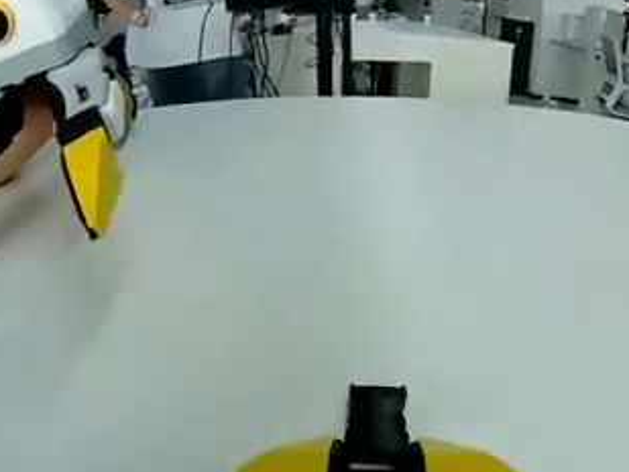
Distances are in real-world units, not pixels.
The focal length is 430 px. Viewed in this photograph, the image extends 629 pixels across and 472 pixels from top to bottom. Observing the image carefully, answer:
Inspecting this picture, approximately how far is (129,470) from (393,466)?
8.5 cm

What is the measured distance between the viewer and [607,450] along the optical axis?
0.103m

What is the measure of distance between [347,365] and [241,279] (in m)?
0.075

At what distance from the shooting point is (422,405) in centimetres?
13.4

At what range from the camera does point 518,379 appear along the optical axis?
0.451 feet

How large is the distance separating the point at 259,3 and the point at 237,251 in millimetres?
773

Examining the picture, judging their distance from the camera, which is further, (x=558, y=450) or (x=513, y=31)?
(x=513, y=31)

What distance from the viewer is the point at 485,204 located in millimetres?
262

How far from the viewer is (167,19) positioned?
1.173 meters

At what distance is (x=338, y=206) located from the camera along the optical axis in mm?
269

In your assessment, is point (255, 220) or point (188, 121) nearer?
point (255, 220)

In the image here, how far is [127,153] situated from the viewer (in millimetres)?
404

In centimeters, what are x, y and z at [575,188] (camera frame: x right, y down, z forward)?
(19.6, -3.9, 28.6)

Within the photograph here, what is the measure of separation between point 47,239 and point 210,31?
1093 millimetres

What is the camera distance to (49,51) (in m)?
0.190

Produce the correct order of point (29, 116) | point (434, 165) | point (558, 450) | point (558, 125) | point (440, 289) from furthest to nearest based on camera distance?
point (558, 125) > point (434, 165) > point (29, 116) > point (440, 289) > point (558, 450)

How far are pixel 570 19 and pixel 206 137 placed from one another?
437.0 cm

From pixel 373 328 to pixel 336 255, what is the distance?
5.8cm

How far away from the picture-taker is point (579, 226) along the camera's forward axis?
0.765ft

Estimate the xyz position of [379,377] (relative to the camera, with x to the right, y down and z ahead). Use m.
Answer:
(0.022, 0.050, 0.147)

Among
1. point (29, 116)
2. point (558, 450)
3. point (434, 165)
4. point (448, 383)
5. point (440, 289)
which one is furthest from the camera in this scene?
point (434, 165)

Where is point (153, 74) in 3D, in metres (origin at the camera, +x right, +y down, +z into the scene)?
(-0.526, -0.516, 1.257)

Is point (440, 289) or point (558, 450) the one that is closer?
point (558, 450)
